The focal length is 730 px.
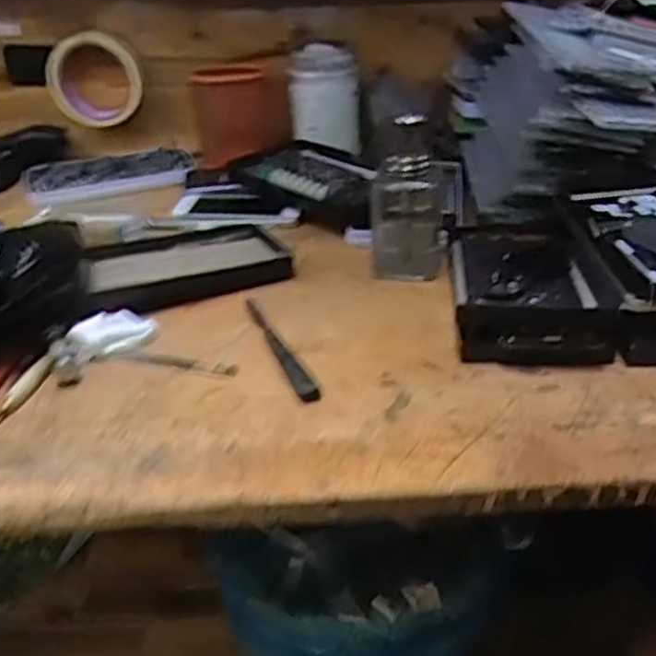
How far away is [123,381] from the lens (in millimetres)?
484

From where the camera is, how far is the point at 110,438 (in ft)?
1.431

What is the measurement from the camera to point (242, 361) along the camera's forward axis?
1.619 feet

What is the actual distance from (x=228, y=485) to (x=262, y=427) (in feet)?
0.168

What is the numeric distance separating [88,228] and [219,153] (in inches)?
10.50

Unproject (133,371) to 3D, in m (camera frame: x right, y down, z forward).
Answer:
(-0.130, 0.029, 0.494)

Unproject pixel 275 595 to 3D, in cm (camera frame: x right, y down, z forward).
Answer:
(-4.4, 22.9, 62.2)

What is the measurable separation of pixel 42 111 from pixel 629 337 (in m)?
0.635

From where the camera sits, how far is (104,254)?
0.616 metres

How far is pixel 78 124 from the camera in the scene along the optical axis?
79.2 cm

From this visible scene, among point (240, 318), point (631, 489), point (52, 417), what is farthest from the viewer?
point (240, 318)

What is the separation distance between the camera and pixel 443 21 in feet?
2.471

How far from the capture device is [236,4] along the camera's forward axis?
2.501 ft

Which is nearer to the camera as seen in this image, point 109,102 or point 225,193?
point 225,193

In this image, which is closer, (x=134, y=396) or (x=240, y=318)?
(x=134, y=396)

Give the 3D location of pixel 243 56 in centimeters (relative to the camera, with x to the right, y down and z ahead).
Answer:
(-8.8, -28.4, 77.9)

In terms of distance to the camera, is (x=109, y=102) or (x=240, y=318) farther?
(x=109, y=102)

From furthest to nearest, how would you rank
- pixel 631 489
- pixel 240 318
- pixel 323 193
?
1. pixel 323 193
2. pixel 240 318
3. pixel 631 489

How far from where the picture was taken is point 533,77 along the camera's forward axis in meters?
0.584

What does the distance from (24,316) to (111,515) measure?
163mm

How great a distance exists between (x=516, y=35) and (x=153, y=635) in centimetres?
81.9

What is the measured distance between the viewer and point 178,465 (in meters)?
0.414

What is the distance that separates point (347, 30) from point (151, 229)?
1.000 ft
